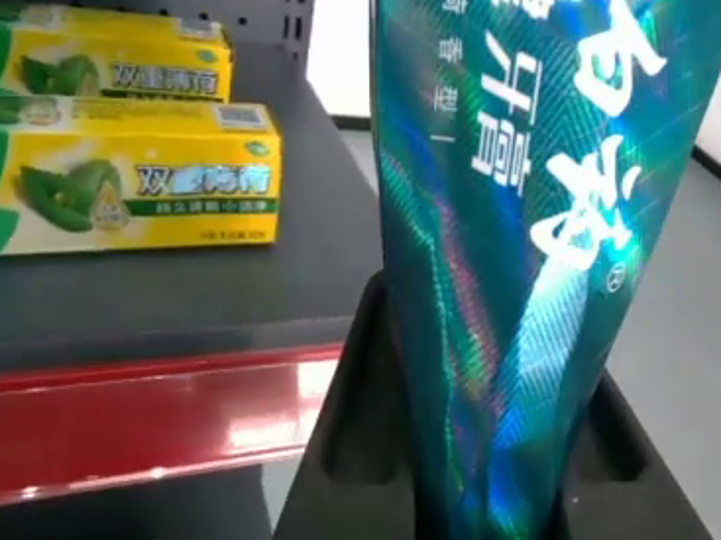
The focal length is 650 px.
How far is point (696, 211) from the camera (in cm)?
234.1
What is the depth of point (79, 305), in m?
0.22
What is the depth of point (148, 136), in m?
0.23
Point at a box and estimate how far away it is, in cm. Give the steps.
Position in the image: (0, 173)
Opposite edges: (35, 97), (35, 252)
Size in the image = 252 - 97 = 155 px
True size: about 5.4 cm
Distance = focal length * true size / size in the image = 650 * 5.4 / 155 = 22.6 cm
